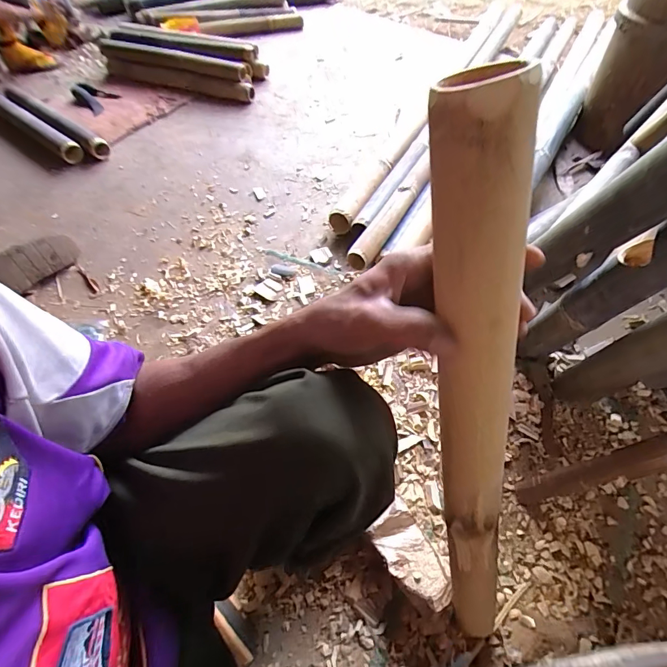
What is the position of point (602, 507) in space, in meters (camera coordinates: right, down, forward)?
(0.429, 0.277, 0.637)

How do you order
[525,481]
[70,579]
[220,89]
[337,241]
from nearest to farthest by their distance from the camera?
1. [70,579]
2. [525,481]
3. [337,241]
4. [220,89]

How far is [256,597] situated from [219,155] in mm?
1199

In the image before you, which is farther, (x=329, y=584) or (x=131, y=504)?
(x=329, y=584)

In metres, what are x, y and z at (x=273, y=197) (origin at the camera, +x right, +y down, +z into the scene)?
(-0.170, -0.384, 1.129)

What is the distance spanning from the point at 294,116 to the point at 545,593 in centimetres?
142.9

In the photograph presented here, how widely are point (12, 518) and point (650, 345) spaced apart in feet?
2.357

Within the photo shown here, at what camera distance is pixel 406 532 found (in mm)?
598

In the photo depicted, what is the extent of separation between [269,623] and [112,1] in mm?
2345

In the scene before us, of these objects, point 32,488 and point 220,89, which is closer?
point 32,488

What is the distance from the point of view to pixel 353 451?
0.256m

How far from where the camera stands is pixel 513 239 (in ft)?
0.734

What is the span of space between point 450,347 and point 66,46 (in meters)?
2.178

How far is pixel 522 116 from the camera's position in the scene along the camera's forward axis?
18.5 cm

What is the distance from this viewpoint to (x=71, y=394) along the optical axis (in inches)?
11.24

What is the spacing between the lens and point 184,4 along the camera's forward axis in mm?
1671

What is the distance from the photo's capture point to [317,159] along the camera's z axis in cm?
123.8

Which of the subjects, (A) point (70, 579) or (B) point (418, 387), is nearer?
(A) point (70, 579)

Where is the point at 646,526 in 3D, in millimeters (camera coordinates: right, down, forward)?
(488, 301, 623)

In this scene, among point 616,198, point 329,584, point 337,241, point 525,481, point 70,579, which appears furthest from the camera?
point 337,241

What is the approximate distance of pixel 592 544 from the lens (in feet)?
1.995

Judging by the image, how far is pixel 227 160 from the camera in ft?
4.085

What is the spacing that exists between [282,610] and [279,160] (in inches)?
45.72
